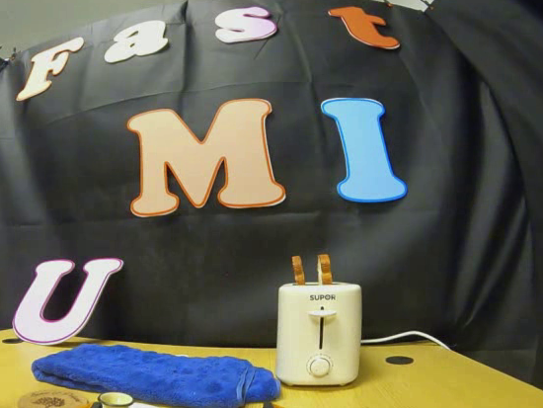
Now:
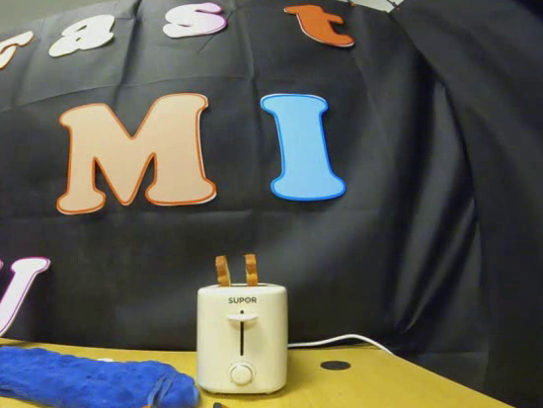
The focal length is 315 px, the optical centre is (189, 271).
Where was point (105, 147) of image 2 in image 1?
[175, 152]
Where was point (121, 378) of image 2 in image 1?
[207, 372]
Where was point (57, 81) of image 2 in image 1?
[118, 87]
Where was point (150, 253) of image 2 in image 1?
[223, 253]
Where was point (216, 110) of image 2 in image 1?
[280, 114]
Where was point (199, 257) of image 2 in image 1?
[271, 257]
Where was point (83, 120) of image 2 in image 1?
[151, 125]
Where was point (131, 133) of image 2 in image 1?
[200, 138]
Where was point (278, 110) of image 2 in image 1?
[339, 114]
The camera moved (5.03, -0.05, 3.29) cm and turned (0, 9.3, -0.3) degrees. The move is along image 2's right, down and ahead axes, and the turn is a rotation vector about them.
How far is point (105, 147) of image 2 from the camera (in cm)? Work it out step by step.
In image 1: (175, 152)
Lens distortion: too large to triangulate
Depth ≈ 69.7 cm
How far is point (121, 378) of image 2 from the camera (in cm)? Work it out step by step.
In image 1: (207, 372)
Lens distortion: too large to triangulate
Depth ≈ 42.5 cm
